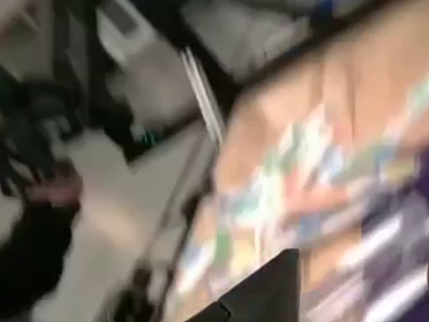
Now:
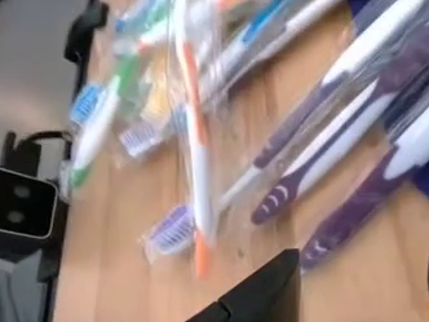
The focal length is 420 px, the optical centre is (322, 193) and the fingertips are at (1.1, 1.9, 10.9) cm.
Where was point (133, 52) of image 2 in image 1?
[229, 229]
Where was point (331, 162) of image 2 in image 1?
out of view
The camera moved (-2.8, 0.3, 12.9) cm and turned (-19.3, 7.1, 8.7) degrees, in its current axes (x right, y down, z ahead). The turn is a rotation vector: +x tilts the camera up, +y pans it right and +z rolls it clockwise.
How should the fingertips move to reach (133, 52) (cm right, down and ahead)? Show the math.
Match in image 1: (229, 229)
Lens distortion: small
Without the rotation = (229, 229) rotated by (19.3, -7.1, -8.7) degrees = (165, 103)
Shift in y = 103 − 52 = 51 px
Pixels from centre = 103 − 193 = -90 px
Depth = (focal length × move down − pixels from centre × move ahead) / shift = (420 × 0.3 − (-90) × 12.9) / 51 = (126 − (-1161)) / 51 = 1287 / 51 = 25.2 cm
Right of the camera = (x − centre x) × depth / focal length = (133 − 322) × 25.2 / 420 = -11.3 cm
Down from the camera = (y − centre y) × depth / focal length = (52 − 193) × 25.2 / 420 = -8.5 cm
Offset = (right, down, depth) − fingertips = (-11.3, -8.5, 25.2) − (1.1, 1.9, 10.9) = (-12.4, -10.4, 14.3) cm
Between the fingers? no
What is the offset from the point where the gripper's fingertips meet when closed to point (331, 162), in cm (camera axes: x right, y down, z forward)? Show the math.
Match in image 1: out of view, so can't triangulate
Depth ≈ 17.7 cm
Right of the camera = (x − centre x) × depth / focal length = (331 − 322) × 17.7 / 420 = 0.4 cm
Down from the camera = (y − centre y) × depth / focal length = (162 − 193) × 17.7 / 420 = -1.3 cm
Offset = (right, down, depth) − fingertips = (0.4, -1.3, 17.7) − (1.1, 1.9, 10.9) = (-0.7, -3.2, 6.8) cm
Between the fingers? no
